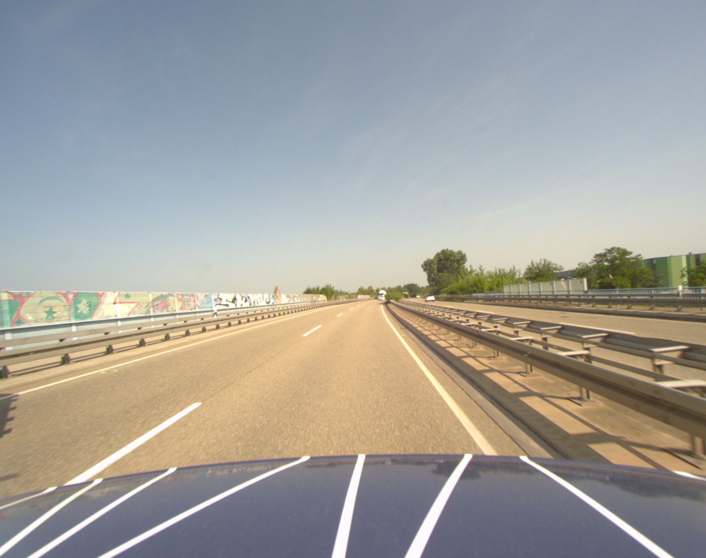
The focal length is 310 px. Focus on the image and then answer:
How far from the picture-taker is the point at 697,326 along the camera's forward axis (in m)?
11.2

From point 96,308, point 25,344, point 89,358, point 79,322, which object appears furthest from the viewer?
point 96,308

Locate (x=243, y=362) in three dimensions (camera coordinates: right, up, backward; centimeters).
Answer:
(-289, -220, -823)

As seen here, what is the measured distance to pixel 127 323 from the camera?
13.8 meters

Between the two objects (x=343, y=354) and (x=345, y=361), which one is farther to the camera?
(x=343, y=354)

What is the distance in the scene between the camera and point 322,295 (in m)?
60.7

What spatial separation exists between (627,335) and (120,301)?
1946 cm

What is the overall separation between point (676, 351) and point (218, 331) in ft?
55.8

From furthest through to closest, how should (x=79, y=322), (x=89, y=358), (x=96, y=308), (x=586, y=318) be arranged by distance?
(x=586, y=318) > (x=96, y=308) > (x=79, y=322) > (x=89, y=358)

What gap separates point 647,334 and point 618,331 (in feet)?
3.45

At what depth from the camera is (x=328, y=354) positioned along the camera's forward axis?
8801 millimetres

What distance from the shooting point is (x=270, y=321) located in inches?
848

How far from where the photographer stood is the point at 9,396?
6.02 m

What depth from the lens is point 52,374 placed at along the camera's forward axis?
7700 mm

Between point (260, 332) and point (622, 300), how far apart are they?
18.9 metres

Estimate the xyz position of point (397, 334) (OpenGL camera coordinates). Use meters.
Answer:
(1.79, -2.25, -12.58)

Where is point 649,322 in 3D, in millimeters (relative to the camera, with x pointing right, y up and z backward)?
(12524, -1863, -12871)

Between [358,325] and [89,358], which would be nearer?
[89,358]

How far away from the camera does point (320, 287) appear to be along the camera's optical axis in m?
66.7

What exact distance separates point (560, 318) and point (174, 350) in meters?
17.9

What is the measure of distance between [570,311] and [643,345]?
12623 millimetres

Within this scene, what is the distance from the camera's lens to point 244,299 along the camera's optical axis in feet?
86.4

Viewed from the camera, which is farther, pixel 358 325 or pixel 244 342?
pixel 358 325
